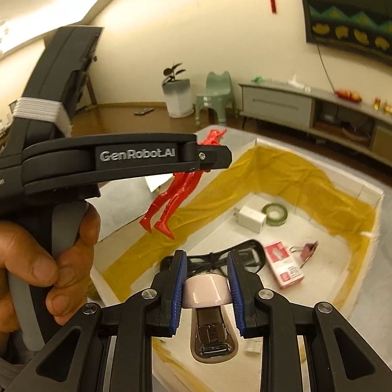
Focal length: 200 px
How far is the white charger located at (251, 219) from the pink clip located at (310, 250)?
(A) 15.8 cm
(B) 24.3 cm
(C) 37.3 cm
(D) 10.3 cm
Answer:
(D) 10.3 cm
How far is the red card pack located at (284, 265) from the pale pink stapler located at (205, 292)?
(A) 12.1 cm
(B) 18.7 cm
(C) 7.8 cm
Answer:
(B) 18.7 cm
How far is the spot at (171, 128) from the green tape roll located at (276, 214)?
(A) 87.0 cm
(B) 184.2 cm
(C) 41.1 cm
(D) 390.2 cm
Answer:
(B) 184.2 cm
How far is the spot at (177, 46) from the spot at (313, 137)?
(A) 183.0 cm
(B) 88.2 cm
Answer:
(A) 183.0 cm
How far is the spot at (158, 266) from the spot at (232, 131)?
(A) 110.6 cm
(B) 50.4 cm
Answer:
(B) 50.4 cm
